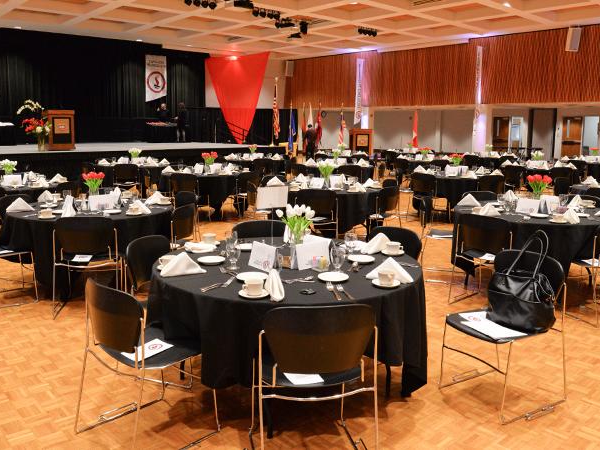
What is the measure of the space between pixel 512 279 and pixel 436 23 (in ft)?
46.5

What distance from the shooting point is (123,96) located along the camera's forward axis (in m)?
21.6

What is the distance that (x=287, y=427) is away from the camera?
11.4 ft

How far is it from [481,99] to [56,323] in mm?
17215

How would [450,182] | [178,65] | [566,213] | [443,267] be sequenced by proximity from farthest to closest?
[178,65], [450,182], [443,267], [566,213]

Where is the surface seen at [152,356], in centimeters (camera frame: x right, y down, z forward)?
(-78, 70, 319)

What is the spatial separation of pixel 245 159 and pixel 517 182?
6007 millimetres

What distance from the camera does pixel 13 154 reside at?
13.5m

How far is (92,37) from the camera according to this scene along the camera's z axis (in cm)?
2017

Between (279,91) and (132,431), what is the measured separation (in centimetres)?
2366

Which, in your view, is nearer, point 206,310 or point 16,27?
point 206,310

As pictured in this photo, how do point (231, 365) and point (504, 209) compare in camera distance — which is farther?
point (504, 209)

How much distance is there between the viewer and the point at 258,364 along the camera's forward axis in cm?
311

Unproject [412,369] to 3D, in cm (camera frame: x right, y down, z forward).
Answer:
(69, 89, 375)

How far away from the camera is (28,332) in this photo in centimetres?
496

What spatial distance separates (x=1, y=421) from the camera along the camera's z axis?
137 inches

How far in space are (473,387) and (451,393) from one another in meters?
0.20

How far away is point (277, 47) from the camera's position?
2133 cm

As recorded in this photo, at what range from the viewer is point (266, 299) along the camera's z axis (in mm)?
3170

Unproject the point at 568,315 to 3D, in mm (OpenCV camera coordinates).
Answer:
(2449, 826, 5631)

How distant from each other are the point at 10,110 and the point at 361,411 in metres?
19.1

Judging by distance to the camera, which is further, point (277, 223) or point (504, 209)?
point (504, 209)

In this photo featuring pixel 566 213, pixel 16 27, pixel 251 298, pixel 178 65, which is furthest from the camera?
pixel 178 65
